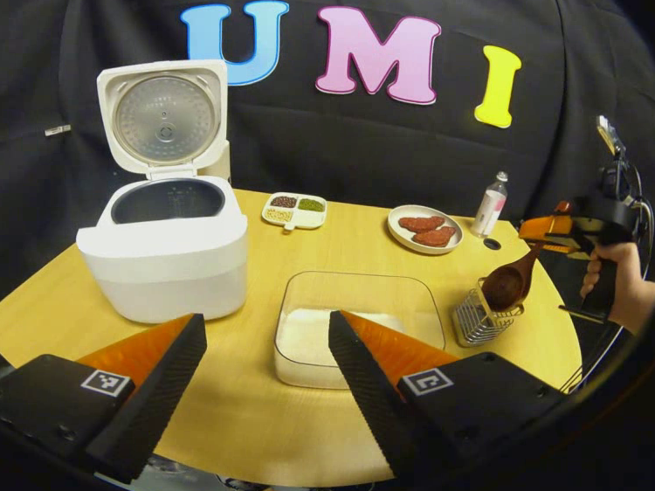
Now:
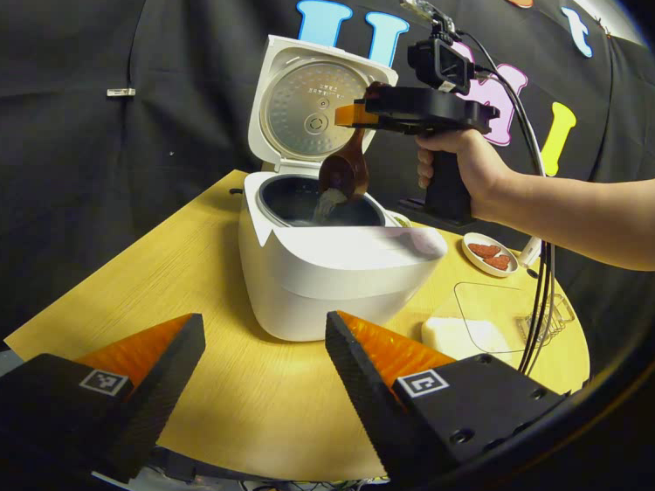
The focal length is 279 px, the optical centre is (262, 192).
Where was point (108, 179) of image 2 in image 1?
[65, 204]
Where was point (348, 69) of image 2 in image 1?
[175, 77]
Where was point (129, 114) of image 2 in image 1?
[70, 148]
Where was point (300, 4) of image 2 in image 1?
[183, 15]
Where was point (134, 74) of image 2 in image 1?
[66, 111]
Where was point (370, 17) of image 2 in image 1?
[249, 8]
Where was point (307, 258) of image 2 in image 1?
[90, 251]
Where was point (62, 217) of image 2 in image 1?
[33, 242]
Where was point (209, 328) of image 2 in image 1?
[90, 313]
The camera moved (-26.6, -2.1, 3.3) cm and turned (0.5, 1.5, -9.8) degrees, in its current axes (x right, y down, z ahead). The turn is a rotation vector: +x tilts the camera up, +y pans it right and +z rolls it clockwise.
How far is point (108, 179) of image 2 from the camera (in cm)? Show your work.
Match in image 1: (65, 204)
Lens distortion: too large to triangulate
Estimated depth: about 83.2 cm
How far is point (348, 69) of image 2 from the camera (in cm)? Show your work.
Match in image 1: (175, 77)
Lens distortion: too large to triangulate
Estimated depth: about 39.8 cm
